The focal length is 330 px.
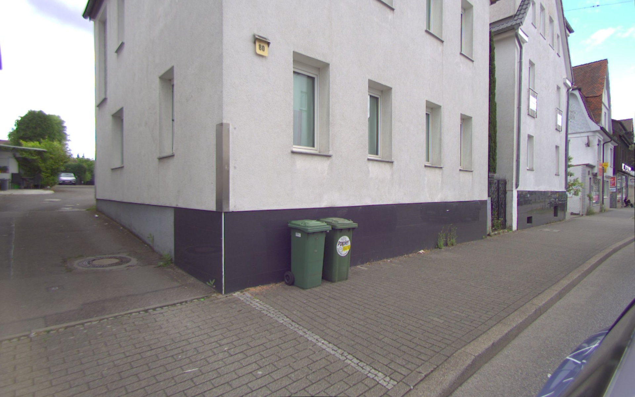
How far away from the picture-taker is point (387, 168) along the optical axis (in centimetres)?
669

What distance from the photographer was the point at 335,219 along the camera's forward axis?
197 inches

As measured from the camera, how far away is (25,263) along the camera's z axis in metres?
5.21

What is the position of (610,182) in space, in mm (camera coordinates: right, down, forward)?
(26968, -1059, 29844)

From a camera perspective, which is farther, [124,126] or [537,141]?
[537,141]

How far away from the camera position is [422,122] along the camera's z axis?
24.6ft

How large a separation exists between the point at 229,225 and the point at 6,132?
33423 millimetres

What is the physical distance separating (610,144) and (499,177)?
25.4 m

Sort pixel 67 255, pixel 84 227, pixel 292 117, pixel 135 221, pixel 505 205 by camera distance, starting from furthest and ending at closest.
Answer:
pixel 505 205, pixel 84 227, pixel 135 221, pixel 67 255, pixel 292 117

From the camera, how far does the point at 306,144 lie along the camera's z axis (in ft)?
18.2

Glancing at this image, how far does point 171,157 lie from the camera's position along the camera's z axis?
226 inches

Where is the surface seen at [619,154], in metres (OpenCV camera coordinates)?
(32.75, -4.16, 35.10)

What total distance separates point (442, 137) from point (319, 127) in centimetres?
397

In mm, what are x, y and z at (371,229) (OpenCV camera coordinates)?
(1130, 640, 6351)

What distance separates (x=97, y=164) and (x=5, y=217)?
286 cm

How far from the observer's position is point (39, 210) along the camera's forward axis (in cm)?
1136

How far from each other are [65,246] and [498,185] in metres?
12.4

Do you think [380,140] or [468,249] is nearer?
[380,140]

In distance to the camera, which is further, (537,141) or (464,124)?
(537,141)

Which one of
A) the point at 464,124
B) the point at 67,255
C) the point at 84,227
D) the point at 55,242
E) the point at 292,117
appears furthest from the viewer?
the point at 464,124

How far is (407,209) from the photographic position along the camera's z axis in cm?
714

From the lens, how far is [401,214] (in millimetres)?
6937

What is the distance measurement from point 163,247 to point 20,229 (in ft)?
13.6
